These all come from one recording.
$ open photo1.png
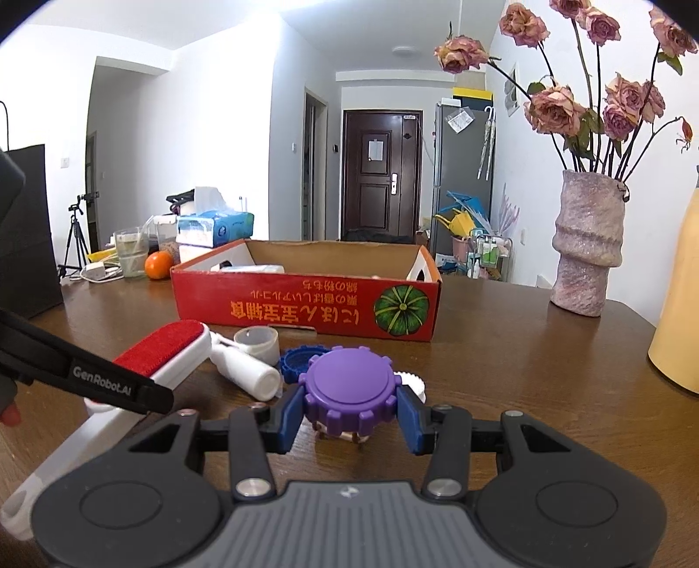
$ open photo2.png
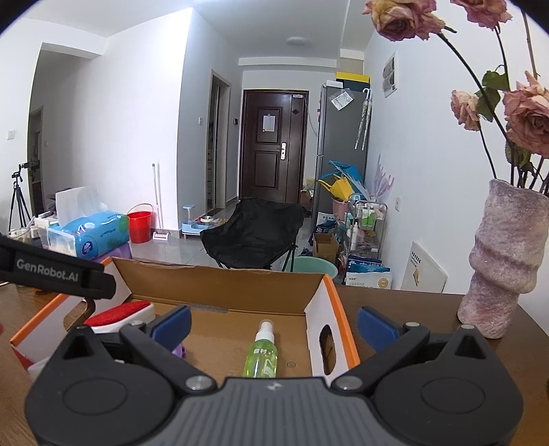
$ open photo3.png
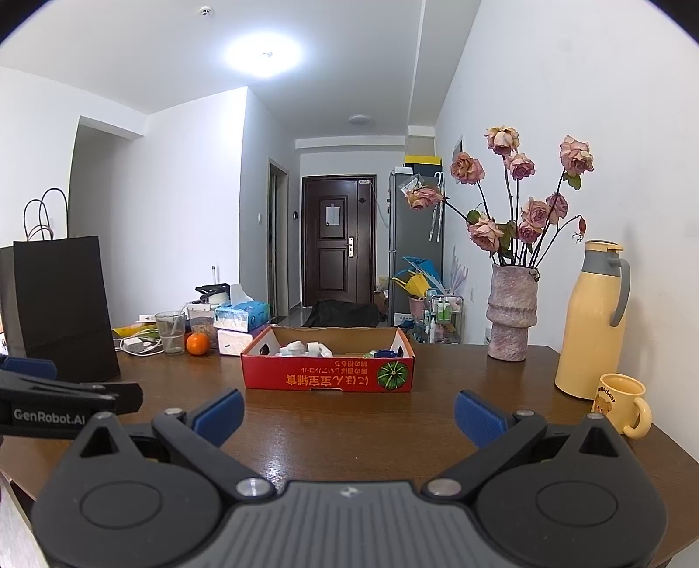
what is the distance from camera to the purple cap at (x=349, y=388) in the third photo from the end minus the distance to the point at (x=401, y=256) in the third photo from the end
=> -15.8 inches
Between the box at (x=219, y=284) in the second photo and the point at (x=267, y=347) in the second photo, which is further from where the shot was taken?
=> The box at (x=219, y=284) in the second photo
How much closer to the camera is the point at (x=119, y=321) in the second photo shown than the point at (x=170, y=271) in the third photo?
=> 111.0 inches
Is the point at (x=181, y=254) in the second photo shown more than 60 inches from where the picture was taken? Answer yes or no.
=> Yes
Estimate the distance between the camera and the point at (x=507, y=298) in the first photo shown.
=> 20.4 inches
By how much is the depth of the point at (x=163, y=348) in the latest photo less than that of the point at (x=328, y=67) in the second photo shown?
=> 105.1 inches
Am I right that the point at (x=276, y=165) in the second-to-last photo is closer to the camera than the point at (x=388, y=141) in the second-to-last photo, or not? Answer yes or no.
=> No
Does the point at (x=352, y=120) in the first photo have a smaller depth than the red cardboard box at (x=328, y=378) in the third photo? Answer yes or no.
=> No
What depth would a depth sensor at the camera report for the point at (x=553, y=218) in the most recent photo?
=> 24.1 inches
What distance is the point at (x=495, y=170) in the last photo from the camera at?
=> 59.7 inches
